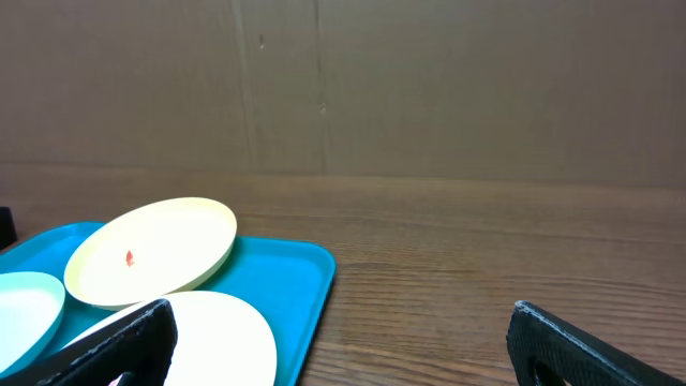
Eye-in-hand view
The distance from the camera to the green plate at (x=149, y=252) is 16.7 inches.
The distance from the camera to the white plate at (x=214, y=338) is 12.0 inches.
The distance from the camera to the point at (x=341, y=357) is 11.4 inches.
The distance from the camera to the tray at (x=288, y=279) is 14.9 inches.
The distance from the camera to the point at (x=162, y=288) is 14.4 inches.
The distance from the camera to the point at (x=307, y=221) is 19.5 inches.
